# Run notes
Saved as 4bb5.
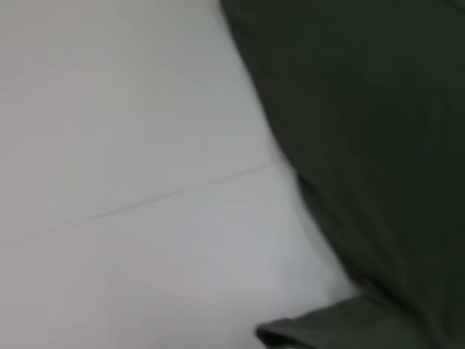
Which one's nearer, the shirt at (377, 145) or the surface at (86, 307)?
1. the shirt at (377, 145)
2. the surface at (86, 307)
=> 2
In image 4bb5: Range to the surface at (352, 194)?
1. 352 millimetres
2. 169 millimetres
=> 1
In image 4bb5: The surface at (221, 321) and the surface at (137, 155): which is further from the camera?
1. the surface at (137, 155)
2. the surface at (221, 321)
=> 1
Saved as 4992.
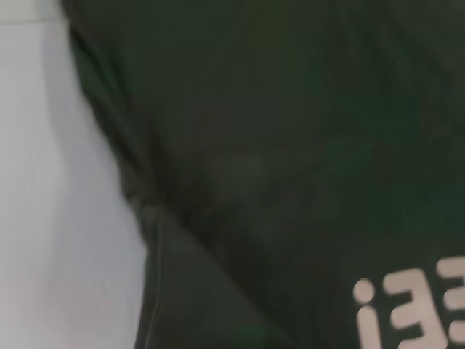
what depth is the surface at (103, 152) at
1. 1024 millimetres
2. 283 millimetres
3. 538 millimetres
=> 2
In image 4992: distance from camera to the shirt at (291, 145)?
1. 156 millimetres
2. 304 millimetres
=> 2
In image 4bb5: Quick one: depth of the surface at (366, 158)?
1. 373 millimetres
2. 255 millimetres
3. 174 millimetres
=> 1
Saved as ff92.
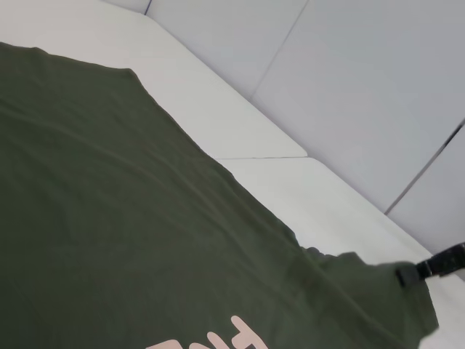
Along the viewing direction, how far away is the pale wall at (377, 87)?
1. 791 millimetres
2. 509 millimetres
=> 1
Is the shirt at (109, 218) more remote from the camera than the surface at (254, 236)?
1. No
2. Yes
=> 1
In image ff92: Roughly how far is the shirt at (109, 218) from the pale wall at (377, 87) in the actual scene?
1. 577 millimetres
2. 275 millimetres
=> 1
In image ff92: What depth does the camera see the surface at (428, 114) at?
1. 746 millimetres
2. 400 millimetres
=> 1
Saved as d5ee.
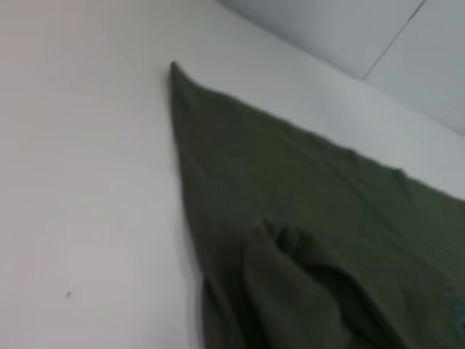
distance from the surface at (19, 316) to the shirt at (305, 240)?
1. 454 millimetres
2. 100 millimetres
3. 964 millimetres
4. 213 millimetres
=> 4
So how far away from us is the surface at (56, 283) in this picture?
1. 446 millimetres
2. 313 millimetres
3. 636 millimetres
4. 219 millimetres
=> 4
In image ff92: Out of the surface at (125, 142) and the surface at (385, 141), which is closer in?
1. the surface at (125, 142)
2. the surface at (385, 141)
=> 1
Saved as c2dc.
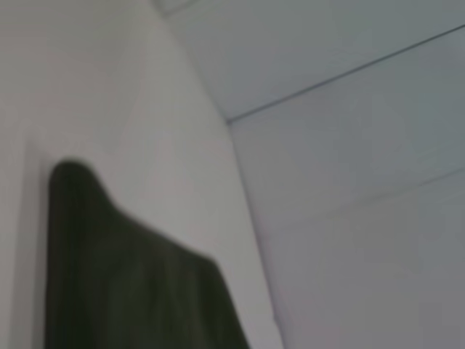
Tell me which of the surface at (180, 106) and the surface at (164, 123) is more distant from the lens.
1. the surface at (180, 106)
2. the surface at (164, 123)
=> 1
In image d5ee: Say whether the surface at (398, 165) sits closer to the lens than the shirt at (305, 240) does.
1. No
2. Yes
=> 1
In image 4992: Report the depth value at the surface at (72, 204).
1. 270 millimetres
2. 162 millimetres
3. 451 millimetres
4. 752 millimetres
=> 1
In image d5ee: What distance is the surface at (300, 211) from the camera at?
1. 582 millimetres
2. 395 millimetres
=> 2
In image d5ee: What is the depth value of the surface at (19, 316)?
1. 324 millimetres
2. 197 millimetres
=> 2
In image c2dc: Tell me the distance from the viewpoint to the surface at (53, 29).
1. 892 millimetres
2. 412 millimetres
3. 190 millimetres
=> 2
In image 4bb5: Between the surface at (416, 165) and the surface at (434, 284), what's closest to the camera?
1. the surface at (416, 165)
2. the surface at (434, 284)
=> 2
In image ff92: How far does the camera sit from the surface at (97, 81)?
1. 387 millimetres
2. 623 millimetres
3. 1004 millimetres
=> 2
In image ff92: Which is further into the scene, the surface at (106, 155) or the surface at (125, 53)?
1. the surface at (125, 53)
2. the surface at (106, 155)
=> 1
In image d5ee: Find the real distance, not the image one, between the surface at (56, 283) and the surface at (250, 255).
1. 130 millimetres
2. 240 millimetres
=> 1
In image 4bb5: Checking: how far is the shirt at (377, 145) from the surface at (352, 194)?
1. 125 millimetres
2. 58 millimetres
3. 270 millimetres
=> 2
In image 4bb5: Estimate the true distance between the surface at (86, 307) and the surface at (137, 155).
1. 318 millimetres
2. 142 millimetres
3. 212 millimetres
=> 2
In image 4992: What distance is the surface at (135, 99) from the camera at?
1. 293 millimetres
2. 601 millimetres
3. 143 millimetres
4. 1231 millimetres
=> 1
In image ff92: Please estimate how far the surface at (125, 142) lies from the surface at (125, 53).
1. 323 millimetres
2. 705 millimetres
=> 1
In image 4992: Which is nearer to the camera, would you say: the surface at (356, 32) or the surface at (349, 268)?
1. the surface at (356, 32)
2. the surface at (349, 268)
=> 2
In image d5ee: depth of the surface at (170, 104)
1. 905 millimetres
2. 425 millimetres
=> 2
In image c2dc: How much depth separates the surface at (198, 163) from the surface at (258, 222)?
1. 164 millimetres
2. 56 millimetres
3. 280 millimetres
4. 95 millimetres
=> 3
